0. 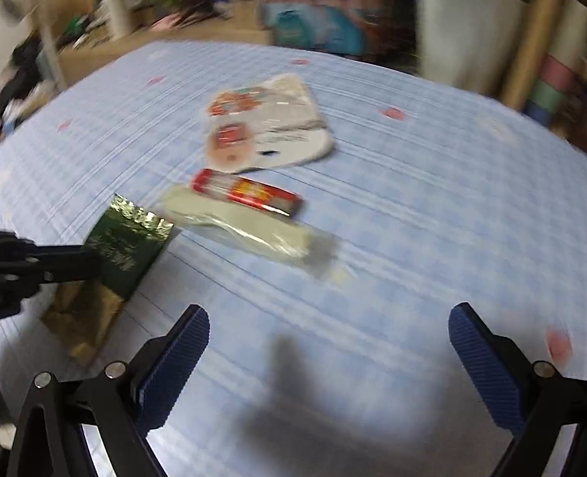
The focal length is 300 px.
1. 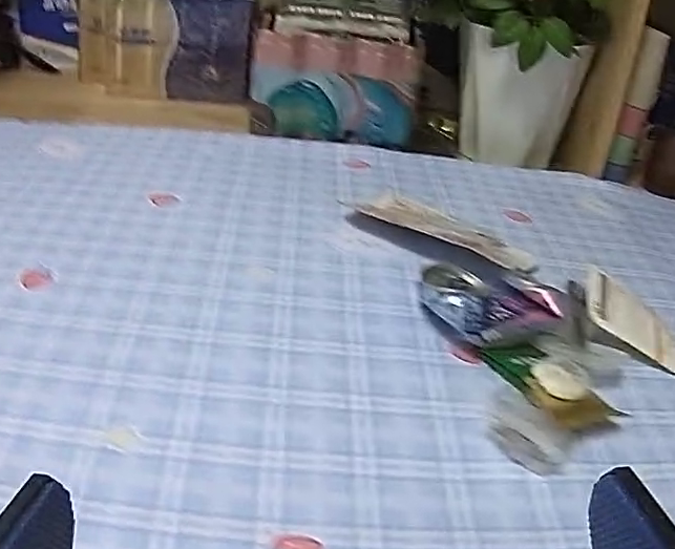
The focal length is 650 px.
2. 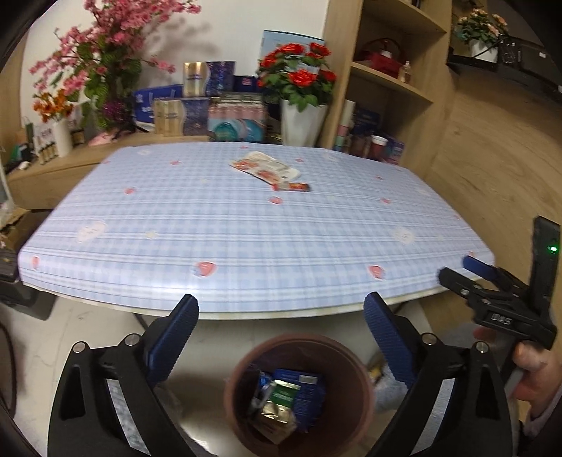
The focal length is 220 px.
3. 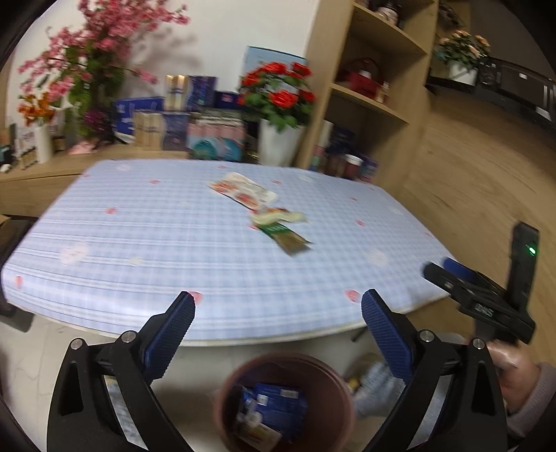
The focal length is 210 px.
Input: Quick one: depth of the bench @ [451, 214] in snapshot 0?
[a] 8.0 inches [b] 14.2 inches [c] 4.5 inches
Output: [a]
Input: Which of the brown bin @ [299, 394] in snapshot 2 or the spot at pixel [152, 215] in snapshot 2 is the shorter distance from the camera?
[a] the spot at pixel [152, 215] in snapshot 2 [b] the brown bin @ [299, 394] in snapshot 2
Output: [a]
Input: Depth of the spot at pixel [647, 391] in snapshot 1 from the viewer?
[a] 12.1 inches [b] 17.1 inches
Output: [b]
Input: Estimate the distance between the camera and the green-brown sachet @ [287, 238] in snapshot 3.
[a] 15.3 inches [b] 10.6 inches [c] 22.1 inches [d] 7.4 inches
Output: [a]
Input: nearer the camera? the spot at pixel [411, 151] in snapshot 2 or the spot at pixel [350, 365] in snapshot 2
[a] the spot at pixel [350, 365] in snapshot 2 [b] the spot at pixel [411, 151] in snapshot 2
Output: [a]
